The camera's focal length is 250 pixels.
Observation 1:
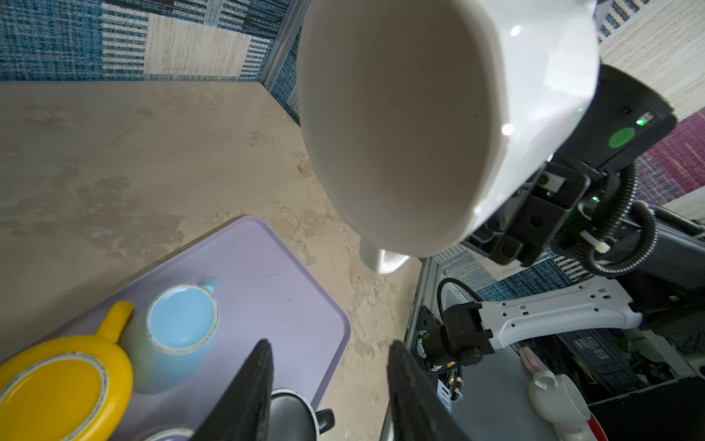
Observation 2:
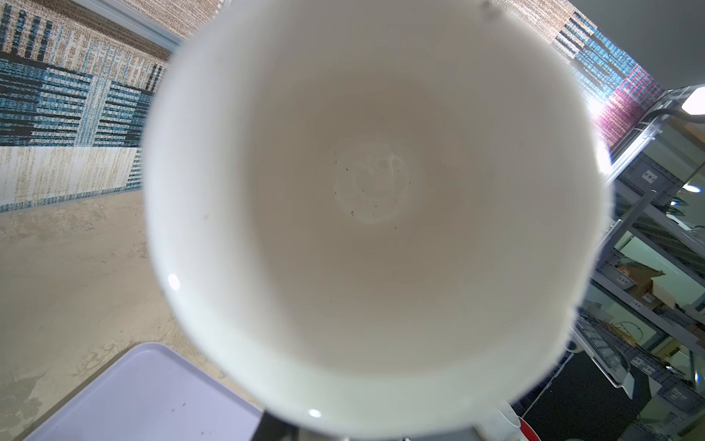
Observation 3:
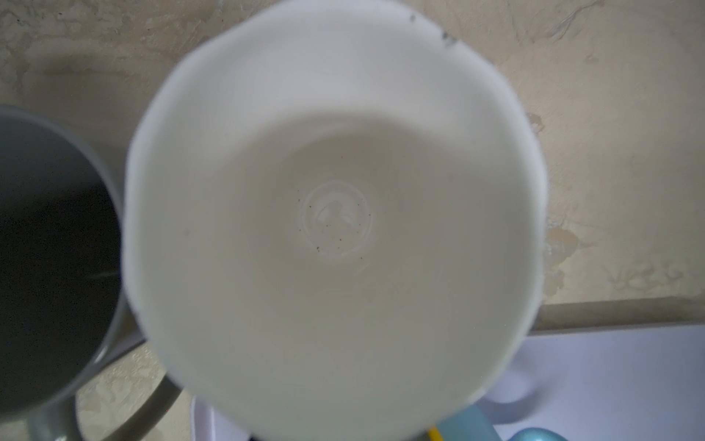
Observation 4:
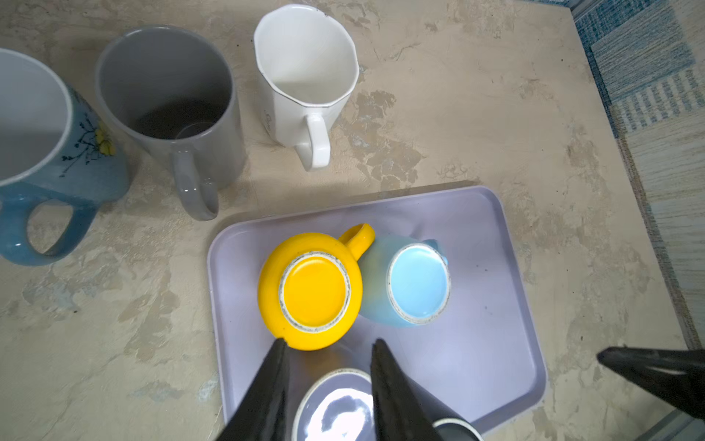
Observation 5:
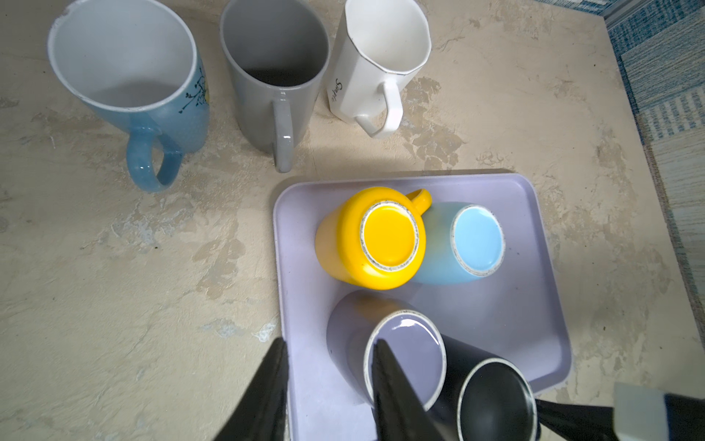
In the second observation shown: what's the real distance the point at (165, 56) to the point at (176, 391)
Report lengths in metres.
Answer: I'd say 0.642 metres.
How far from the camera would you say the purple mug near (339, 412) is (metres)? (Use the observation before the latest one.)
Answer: It's roughly 0.177 metres from the lens.
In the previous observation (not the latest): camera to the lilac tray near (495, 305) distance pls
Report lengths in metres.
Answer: Close to 0.330 metres.
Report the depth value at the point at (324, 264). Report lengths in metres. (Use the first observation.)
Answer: It's about 0.498 metres away.
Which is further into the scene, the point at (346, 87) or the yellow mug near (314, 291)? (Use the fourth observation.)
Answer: The farther one is the point at (346, 87).
